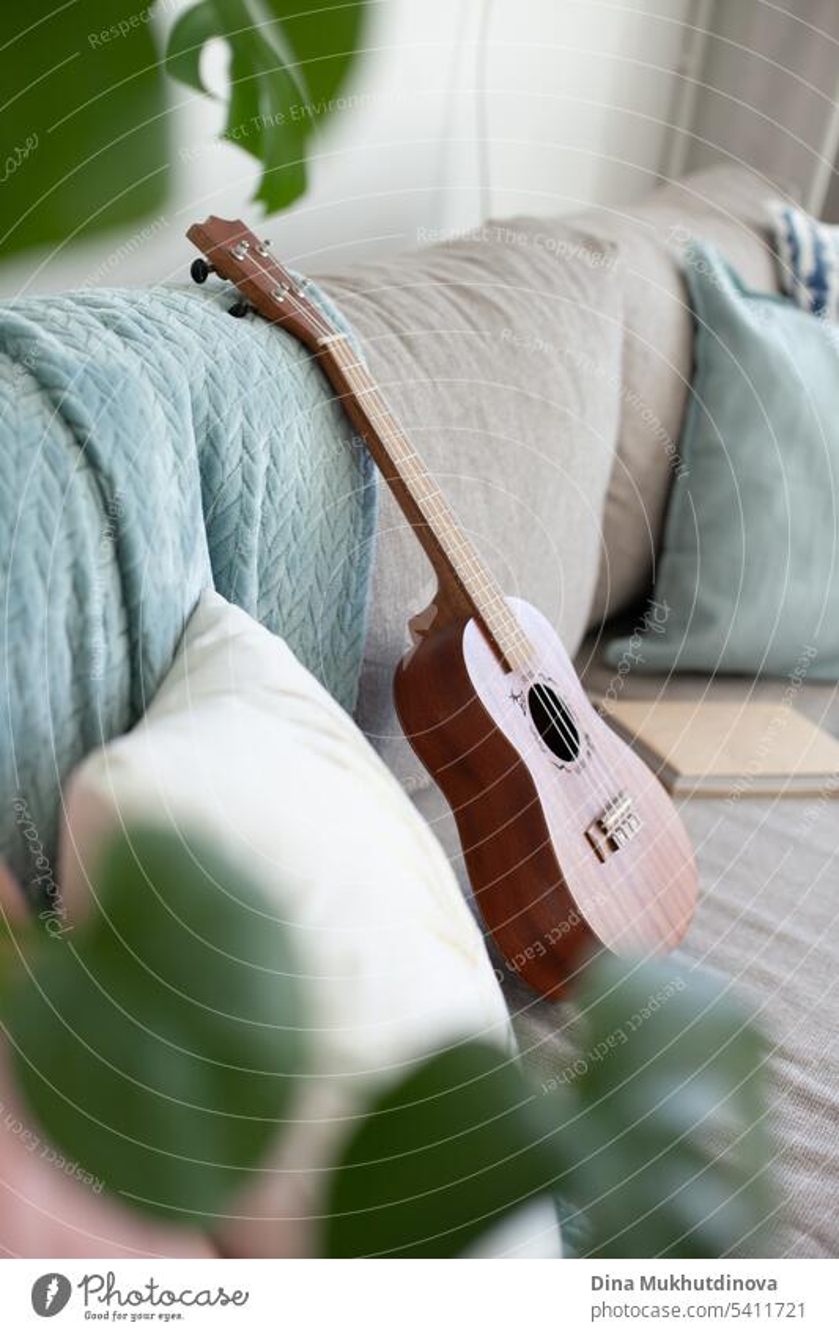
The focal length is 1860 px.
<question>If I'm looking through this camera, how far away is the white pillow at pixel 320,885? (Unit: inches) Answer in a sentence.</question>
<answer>Seen from the camera, the white pillow at pixel 320,885 lies at a depth of 37.9 in.</answer>
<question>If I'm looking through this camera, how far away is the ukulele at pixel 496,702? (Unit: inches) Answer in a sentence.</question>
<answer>Seen from the camera, the ukulele at pixel 496,702 lies at a depth of 48.2 in.</answer>
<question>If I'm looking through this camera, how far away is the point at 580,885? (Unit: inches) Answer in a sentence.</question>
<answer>Seen from the camera, the point at 580,885 lies at a depth of 48.7 in.</answer>
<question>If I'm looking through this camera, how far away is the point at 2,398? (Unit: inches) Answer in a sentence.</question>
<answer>Seen from the camera, the point at 2,398 lies at a depth of 41.3 in.</answer>
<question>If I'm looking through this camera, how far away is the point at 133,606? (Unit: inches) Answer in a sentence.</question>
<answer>Seen from the camera, the point at 133,606 lies at a depth of 42.6 in.</answer>
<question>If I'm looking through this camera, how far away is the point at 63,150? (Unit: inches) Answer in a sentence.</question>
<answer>Seen from the camera, the point at 63,150 lies at a depth of 54.2 in.</answer>
